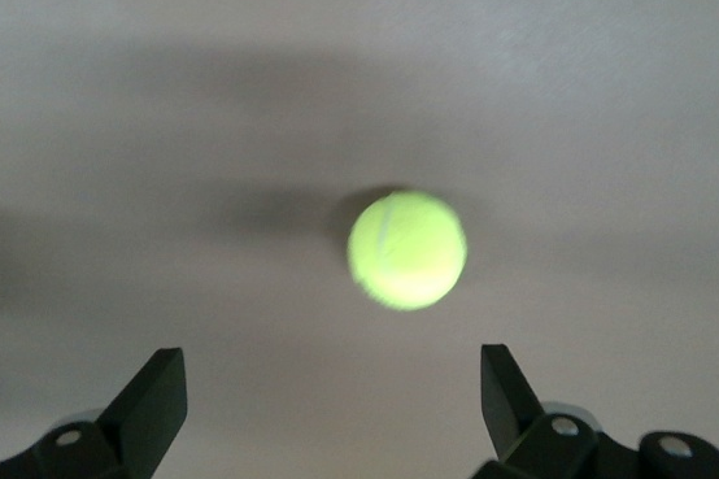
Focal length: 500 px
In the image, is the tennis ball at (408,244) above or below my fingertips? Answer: In the image, the tennis ball at (408,244) is above the fingertips.
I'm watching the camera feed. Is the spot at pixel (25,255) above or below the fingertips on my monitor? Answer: The spot at pixel (25,255) appears above the fingertips in the picture.
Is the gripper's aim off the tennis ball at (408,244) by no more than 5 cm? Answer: yes
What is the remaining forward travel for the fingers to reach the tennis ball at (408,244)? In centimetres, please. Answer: 10.9 cm from the fingertips.
